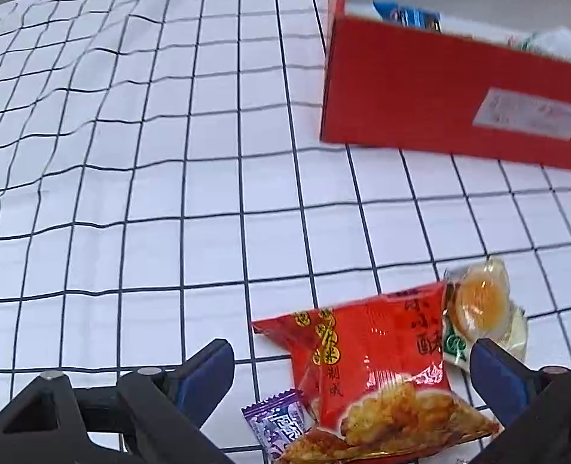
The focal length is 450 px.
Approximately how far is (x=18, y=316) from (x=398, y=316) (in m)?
0.23

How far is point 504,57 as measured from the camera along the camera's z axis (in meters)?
0.22

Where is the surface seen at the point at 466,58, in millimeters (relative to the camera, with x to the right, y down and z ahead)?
(100, -100, 227)

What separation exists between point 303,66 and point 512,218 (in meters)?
0.21

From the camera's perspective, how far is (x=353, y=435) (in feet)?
0.55

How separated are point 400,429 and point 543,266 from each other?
0.541 ft

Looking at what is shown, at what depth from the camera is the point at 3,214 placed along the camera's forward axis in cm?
28.1

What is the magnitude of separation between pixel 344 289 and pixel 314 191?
71 mm

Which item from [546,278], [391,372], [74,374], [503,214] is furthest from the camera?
[503,214]

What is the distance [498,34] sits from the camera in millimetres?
395

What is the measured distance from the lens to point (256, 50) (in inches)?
14.52

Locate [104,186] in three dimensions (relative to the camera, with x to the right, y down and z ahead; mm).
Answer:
(-126, -31, 290)

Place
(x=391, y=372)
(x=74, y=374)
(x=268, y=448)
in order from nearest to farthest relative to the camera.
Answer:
(x=391, y=372)
(x=268, y=448)
(x=74, y=374)

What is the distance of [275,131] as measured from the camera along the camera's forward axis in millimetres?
317

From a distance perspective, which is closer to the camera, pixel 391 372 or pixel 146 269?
pixel 391 372

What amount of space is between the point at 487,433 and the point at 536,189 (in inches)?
7.75

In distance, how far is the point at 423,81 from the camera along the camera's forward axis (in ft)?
0.81

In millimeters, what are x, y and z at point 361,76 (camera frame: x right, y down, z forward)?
(43, -93, 252)

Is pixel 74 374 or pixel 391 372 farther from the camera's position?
pixel 74 374

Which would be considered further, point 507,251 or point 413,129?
point 413,129

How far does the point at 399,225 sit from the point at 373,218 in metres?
0.02

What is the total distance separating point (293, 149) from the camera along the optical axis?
309 millimetres

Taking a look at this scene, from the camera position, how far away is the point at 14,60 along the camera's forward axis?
1.235 ft
